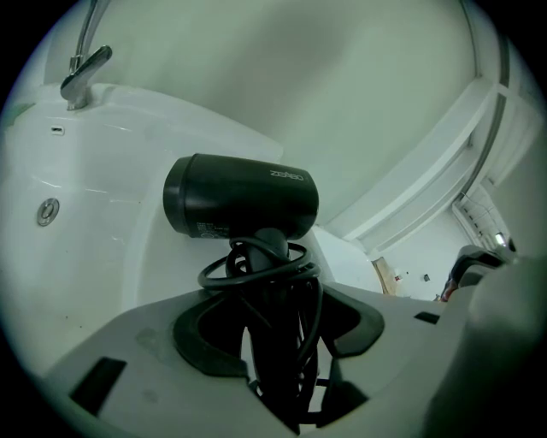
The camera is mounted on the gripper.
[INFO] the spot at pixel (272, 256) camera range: 0.094 m
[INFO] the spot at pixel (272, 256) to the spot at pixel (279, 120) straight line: 0.445 m
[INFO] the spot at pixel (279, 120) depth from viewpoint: 0.365 m
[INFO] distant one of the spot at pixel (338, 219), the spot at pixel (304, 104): the spot at pixel (338, 219)
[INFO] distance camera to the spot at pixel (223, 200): 0.097 m
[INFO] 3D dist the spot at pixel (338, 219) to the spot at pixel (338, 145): 0.570 m
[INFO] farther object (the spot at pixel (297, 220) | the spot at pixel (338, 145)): the spot at pixel (338, 145)
